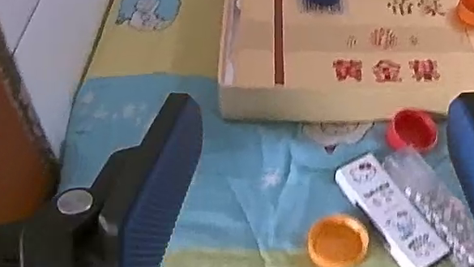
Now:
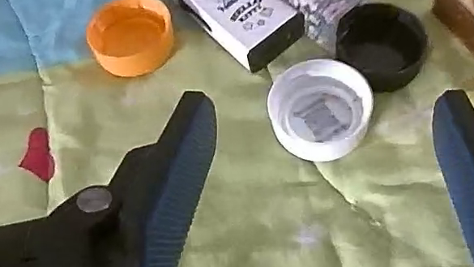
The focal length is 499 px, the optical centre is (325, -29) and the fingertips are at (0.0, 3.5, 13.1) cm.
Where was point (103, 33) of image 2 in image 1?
[316, 238]
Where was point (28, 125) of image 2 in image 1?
out of view
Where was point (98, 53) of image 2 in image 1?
[312, 251]
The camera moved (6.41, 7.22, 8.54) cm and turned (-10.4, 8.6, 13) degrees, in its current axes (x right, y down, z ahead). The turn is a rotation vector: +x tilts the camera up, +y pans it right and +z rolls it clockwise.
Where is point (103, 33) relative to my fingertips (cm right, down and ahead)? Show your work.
In image 1: (316, 238)
Lens distortion: too large to triangulate
Depth by eye ≈ 16.1 cm
Right of the camera ≈ -7.8 cm
Down from the camera ≈ 2.2 cm
Offset = (right, down, depth) − fingertips = (-7.8, 2.2, 16.1) − (0.0, 3.5, 13.1) = (-7.8, -1.3, 3.0) cm
Between the fingers? no
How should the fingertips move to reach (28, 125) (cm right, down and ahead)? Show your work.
In image 1: out of view, so can't triangulate
Depth by eye ≈ 13.9 cm
Right of the camera ≈ -9.9 cm
Down from the camera ≈ 5.1 cm
Offset = (right, down, depth) − fingertips = (-9.9, 5.1, 13.9) − (0.0, 3.5, 13.1) = (-9.9, 1.6, 0.8) cm
Between the fingers? no
